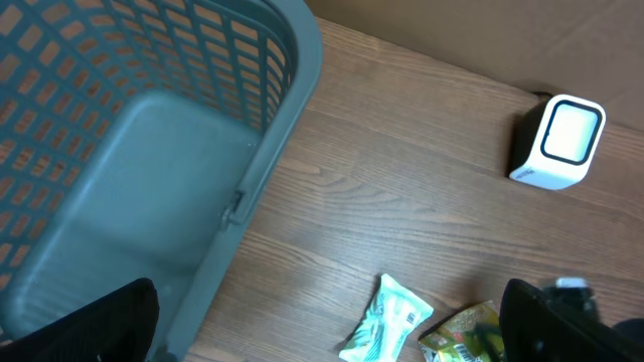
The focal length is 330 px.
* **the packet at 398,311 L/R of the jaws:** right
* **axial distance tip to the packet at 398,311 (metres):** 0.246
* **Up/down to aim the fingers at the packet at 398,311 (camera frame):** down
